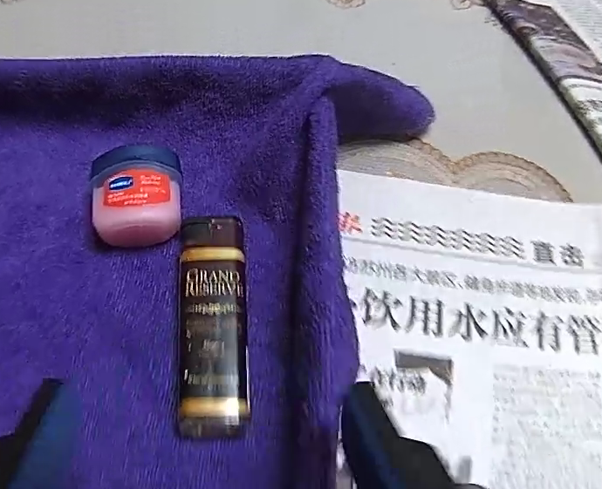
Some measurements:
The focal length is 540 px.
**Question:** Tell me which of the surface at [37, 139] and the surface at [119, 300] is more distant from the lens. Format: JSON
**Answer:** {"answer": "surface at [37, 139]"}

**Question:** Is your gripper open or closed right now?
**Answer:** It's open

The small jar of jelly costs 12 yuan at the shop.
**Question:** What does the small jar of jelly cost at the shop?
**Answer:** 12 yuan

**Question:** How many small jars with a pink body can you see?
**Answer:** Just one

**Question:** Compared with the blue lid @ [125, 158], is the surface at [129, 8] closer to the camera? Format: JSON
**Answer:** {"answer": false}

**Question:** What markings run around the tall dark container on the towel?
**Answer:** It has gold bands near its top and bottom, with gold lettering between them.

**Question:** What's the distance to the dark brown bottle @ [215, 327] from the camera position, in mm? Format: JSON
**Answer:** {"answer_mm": 170}

